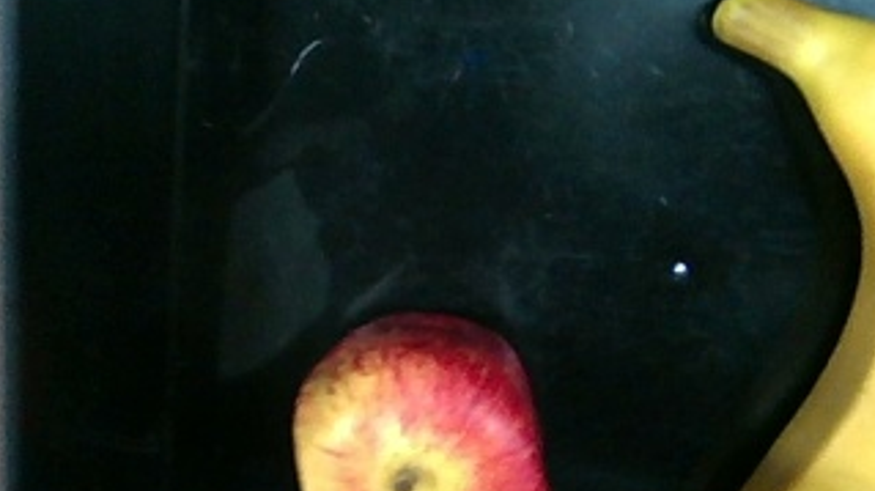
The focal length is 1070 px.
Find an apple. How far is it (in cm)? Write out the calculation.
Position in the image: (423, 451)
Edges: (296, 473), (540, 433)
Size in the image = √((540 - 296)² + (473 - 433)²) = 247 px
Real size ≈ 6.2 cm
Distance = focal length × real size / size in the image = 1070 × 6.2 / 247 = 26.9 cm
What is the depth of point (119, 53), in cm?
26.2
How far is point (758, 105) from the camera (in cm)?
29.6
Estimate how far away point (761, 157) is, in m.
0.299
